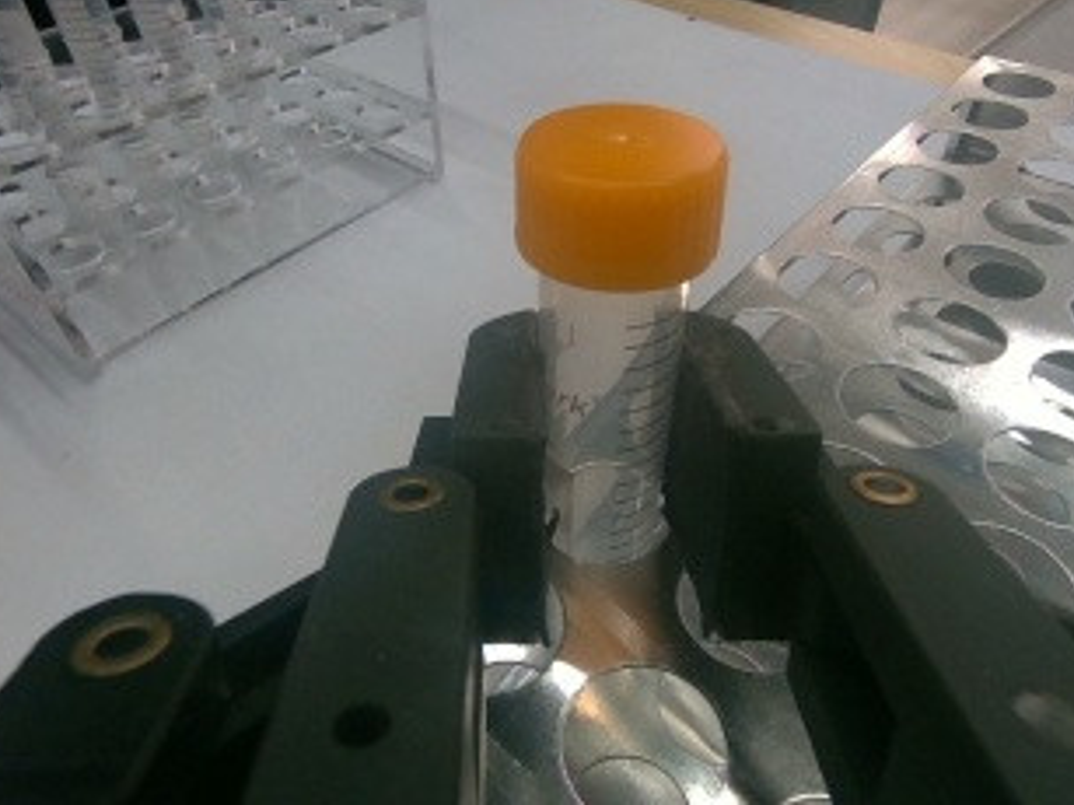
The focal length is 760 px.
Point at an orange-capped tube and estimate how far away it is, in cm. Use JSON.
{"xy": [624, 166], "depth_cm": 6.5}
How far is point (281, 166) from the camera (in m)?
0.265
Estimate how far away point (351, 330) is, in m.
0.248
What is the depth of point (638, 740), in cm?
8.7
